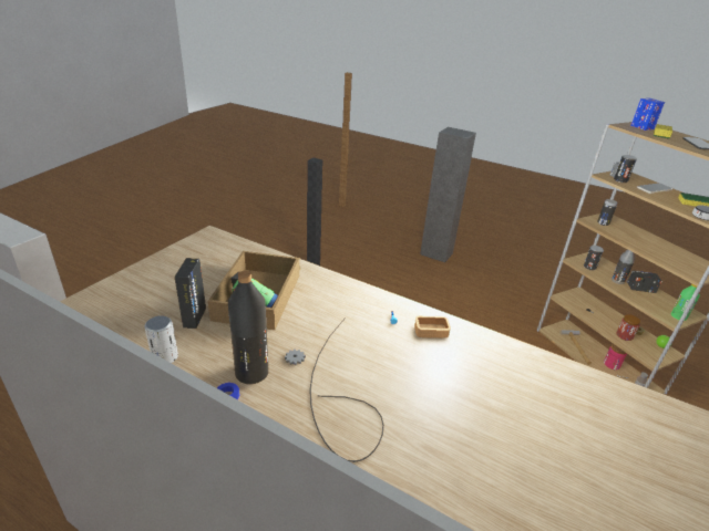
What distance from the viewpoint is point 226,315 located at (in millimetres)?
1415

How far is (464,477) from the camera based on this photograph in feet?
3.410

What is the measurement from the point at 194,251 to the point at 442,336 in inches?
37.67

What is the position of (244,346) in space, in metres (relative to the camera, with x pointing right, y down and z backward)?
(-0.268, 0.198, -1.163)

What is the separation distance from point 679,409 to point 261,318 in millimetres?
1098

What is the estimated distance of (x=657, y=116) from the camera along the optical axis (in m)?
2.191

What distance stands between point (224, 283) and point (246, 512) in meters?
0.726

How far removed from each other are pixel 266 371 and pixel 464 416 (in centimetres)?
51.5

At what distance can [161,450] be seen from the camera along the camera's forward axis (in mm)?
1020

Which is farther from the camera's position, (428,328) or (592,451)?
(428,328)

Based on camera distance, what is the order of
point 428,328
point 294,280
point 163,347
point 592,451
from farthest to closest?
1. point 294,280
2. point 428,328
3. point 163,347
4. point 592,451

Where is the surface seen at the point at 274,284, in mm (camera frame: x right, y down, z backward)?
(-270, 65, -1611)

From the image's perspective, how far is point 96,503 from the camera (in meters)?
1.474

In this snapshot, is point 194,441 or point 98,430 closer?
point 194,441

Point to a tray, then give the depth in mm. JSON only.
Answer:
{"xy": [432, 326], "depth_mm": 1469}

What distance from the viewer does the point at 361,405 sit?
3.915ft

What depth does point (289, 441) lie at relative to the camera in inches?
29.10

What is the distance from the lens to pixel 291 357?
4.299ft

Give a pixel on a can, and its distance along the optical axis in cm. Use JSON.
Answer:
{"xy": [162, 337], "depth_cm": 121.9}

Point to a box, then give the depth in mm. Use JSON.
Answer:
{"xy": [191, 292], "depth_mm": 1333}
